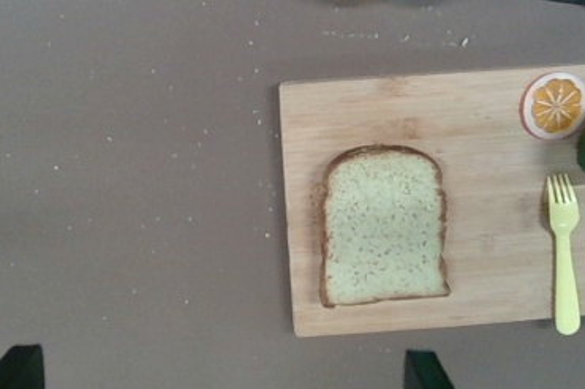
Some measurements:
Operator: So if the arm pushes the gripper 20 centimeters forward, do the fingertips end up past the wooden cutting board at pixel (x=460, y=119) or not?
Robot: no
Operator: What horizontal direction, left or right, takes the wooden cutting board at pixel (x=460, y=119) to the orange slice at pixel (x=555, y=103) in this picture?
Robot: right
Operator: Avoiding the wooden cutting board at pixel (x=460, y=119): gripper up or down in frame?
Robot: down
Operator: Hey, if I want the gripper to keep clear of the orange slice at pixel (x=555, y=103), should it head down or up in the picture?
Robot: down
